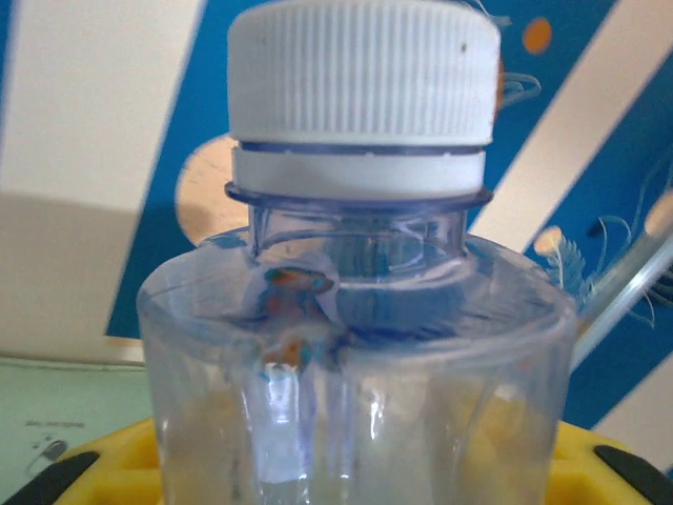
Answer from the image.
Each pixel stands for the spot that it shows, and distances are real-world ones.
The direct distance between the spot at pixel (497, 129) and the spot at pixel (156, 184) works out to 0.408 m.
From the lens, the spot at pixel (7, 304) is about 0.440 m away.
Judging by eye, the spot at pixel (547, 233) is 0.647 m from the camera.
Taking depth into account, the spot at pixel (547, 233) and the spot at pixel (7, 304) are 0.721 m apart.
